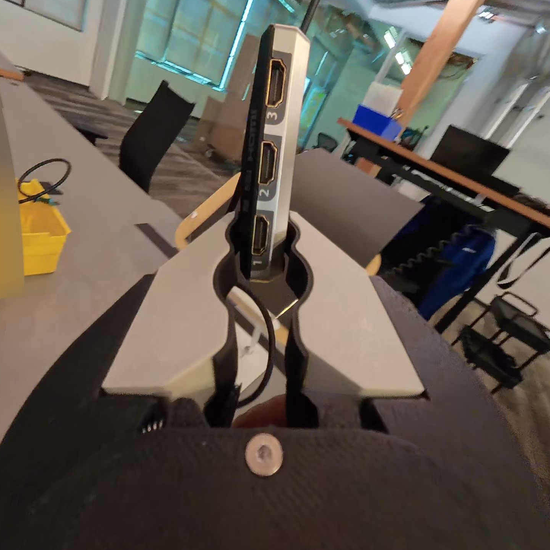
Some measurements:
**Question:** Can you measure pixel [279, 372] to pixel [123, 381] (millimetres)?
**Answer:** Somewhere around 619 mm.

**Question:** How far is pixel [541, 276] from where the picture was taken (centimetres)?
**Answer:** Depth: 375.7 cm.

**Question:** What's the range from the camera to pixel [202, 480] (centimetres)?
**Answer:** Somewhere near 5.0 cm.

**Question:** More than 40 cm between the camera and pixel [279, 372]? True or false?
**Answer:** true

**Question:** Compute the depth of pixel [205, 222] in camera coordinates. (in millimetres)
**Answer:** It's about 577 mm away.

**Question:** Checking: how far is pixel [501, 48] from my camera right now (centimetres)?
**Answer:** 301.4 cm or so.

